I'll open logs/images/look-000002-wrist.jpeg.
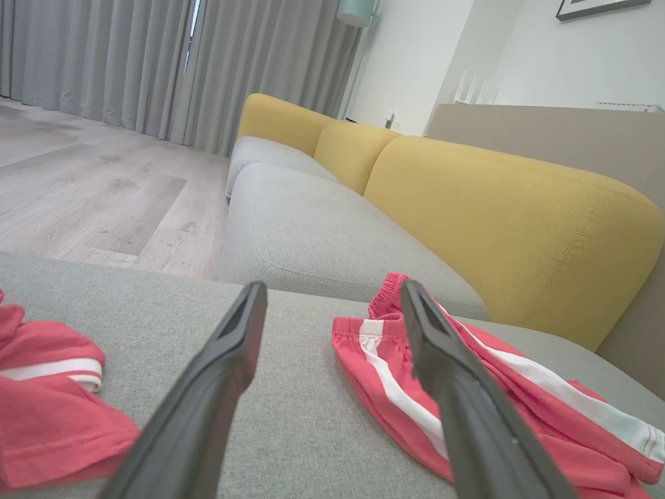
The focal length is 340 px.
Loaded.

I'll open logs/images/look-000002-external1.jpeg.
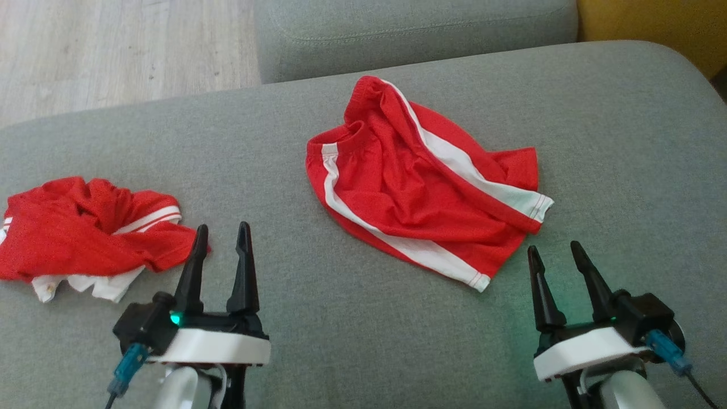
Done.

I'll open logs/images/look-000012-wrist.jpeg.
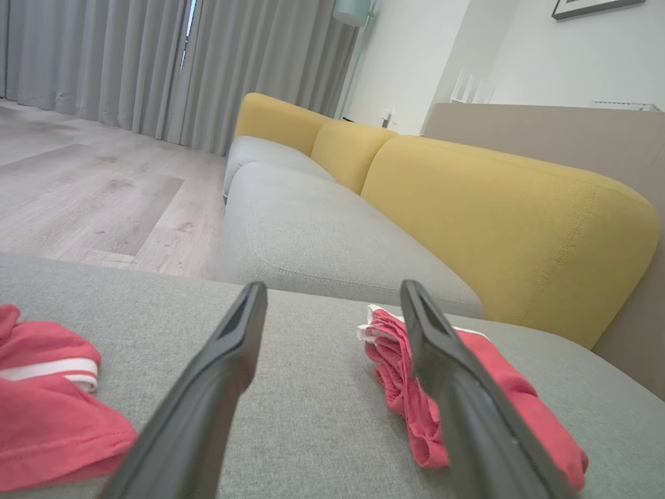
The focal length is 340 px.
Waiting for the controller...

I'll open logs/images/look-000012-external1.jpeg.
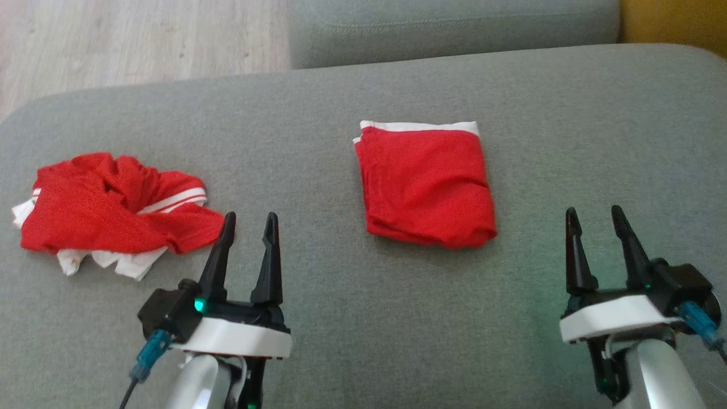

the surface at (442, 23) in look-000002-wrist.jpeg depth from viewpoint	193.1 cm
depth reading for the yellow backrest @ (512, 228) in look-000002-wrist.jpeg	81.4 cm
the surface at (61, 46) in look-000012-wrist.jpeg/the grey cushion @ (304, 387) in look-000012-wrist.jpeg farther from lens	the surface at (61, 46) in look-000012-wrist.jpeg
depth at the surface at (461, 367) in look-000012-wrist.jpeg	7.4 cm
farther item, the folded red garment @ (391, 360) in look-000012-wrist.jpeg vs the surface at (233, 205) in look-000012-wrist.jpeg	the surface at (233, 205) in look-000012-wrist.jpeg
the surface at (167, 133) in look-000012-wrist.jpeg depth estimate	319.0 cm
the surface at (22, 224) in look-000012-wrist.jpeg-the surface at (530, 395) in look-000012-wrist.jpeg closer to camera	the surface at (530, 395) in look-000012-wrist.jpeg
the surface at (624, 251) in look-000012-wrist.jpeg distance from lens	71.1 cm
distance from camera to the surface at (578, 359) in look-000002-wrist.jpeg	52.6 cm
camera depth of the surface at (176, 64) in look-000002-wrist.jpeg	303.0 cm
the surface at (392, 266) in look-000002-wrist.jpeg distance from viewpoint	71.1 cm
